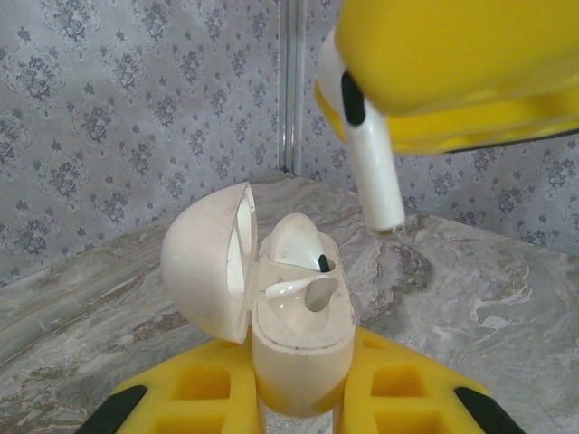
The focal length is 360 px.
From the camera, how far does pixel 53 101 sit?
1.457ft

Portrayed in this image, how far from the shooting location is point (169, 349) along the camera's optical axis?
0.35 meters

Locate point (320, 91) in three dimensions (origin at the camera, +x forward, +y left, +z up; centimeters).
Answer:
(6.0, -0.5, 2.1)

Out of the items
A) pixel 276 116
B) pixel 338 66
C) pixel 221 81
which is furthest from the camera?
pixel 276 116

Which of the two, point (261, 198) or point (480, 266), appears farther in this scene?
point (261, 198)

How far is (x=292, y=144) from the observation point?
2.784 ft

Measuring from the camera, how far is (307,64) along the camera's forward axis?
0.76m

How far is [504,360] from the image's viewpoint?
0.35 metres

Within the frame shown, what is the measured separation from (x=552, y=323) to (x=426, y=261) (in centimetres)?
15.9

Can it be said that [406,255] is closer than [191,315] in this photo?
No

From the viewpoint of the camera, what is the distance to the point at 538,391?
1.060 feet

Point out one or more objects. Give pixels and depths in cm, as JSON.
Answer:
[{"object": "open case", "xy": [294, 316], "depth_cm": 6.9}]

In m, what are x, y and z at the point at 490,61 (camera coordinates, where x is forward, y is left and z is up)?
(0.036, -0.020, 0.016)

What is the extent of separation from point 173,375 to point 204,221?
29 millimetres

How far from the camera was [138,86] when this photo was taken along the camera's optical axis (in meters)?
0.53

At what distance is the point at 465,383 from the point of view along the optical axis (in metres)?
0.06

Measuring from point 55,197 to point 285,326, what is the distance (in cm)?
52.6

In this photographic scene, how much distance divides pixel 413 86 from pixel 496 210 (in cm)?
70.0
